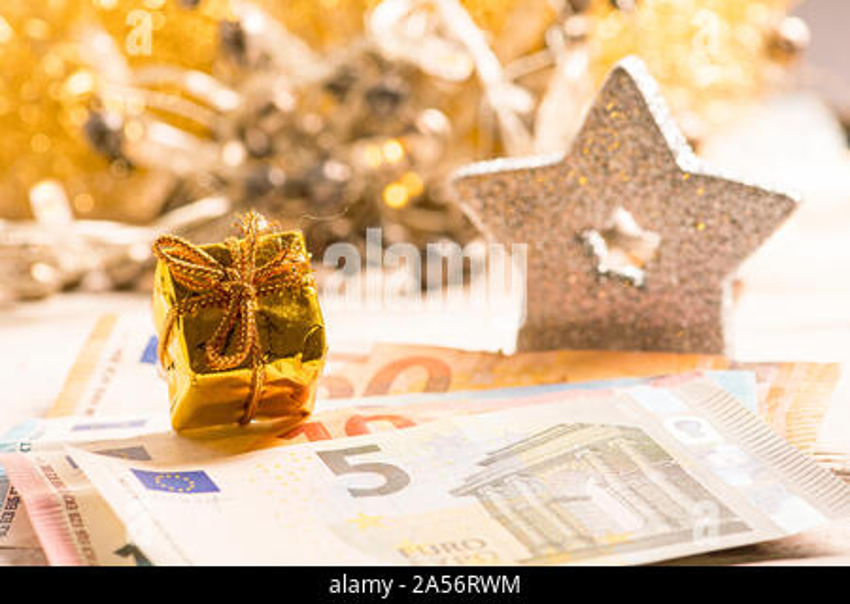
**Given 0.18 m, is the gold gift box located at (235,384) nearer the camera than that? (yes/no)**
No.

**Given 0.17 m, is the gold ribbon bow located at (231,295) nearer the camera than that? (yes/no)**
No.

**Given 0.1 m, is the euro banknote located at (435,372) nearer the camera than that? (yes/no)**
No.

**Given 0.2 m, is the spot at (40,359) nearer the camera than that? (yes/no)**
No.

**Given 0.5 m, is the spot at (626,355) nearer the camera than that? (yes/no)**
Yes.

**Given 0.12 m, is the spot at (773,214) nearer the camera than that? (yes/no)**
No.

